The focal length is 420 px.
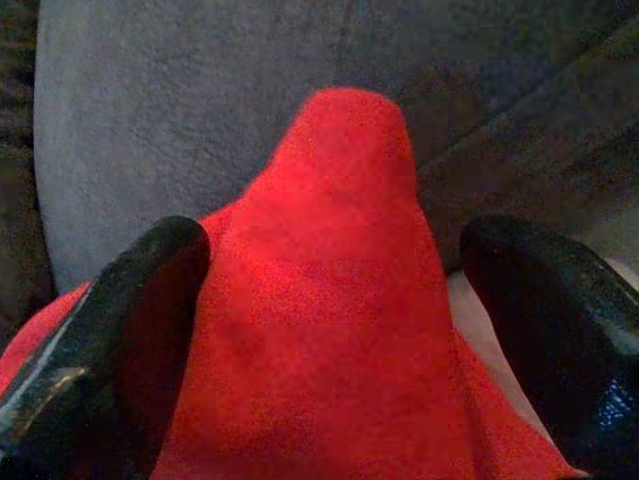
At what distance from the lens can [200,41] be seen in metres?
0.137

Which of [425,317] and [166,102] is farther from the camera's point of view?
[166,102]

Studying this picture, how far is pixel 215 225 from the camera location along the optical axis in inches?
3.80

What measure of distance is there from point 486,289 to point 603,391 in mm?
28

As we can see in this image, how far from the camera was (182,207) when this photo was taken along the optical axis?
16.0 cm

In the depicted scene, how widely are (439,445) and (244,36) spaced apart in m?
0.121

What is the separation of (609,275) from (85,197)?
8.71 inches

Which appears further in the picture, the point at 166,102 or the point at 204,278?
the point at 166,102

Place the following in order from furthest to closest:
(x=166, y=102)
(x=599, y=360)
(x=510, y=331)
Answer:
(x=166, y=102)
(x=510, y=331)
(x=599, y=360)

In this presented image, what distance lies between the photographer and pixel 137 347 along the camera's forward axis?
2.56 inches

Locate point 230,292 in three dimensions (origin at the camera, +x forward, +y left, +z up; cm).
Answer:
(8.9, 2.0, -1.1)

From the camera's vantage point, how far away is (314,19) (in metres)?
0.107

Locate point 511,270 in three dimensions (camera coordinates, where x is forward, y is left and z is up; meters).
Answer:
(0.082, -0.038, -0.006)

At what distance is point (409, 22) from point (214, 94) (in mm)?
71

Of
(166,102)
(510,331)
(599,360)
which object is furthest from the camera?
(166,102)

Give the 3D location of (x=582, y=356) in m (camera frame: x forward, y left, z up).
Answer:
(0.065, -0.041, -0.018)

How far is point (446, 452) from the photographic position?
84 millimetres

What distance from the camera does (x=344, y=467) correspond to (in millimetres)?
80

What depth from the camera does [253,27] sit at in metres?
0.122

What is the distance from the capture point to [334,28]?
104 millimetres

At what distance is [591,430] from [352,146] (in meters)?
0.067

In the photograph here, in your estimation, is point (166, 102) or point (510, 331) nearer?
point (510, 331)

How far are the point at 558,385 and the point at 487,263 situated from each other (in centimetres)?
2.6
